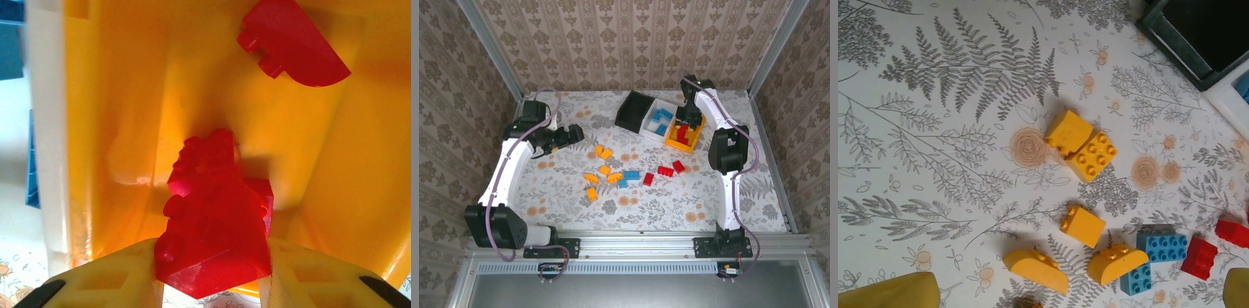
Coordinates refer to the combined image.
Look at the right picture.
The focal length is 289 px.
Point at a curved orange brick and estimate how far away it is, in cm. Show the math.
Position in the image: (1116, 264)
Opposite edges: (1089, 275), (1137, 249)
Size in the image = sqrt((1137 - 1089)^2 + (275 - 249)^2) = 55 px
Actual size: about 6.0 cm
Depth = focal length * actual size / size in the image = 289 * 6.0 / 55 = 31.5 cm
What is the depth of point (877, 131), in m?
0.235
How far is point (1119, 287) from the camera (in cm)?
34.3
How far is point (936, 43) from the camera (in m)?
0.251
